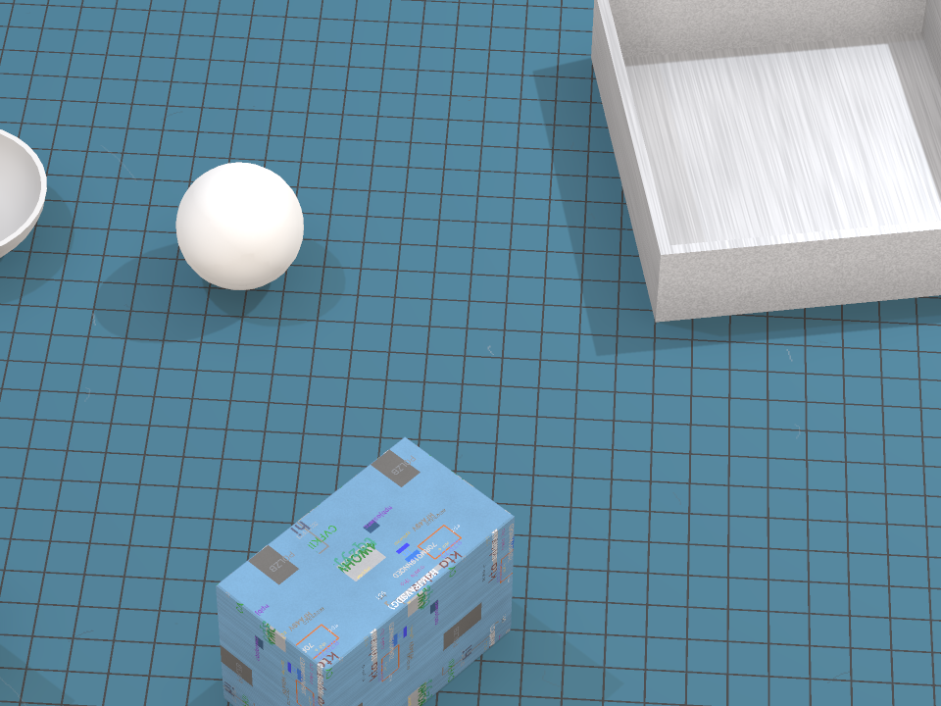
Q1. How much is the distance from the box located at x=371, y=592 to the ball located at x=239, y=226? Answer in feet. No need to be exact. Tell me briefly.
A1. Looks like 1 ft.

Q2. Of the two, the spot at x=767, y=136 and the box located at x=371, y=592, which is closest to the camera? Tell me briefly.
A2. The box located at x=371, y=592 is closest.

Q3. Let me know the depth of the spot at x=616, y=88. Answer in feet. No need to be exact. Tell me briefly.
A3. The depth is 6 ft.

